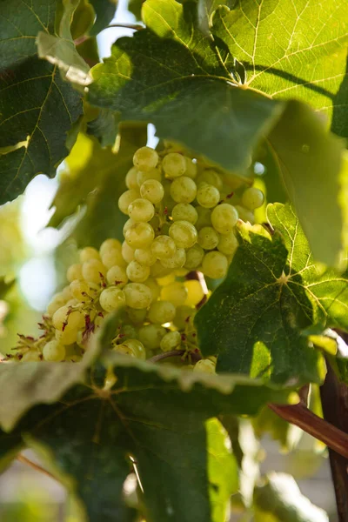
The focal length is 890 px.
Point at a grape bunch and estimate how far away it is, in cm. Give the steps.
Location: (151, 264)
Edges: (75, 359), (221, 173)
Size in the image = √((221 - 75)² + (359 - 173)²) = 236 px
Physical size ≈ 14.0 cm
Distance from the camera = focal length · physical size / size in the image = 890 · 14.0 / 236 = 52.8 cm
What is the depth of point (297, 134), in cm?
42.2
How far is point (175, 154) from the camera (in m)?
0.524
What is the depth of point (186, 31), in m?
0.484
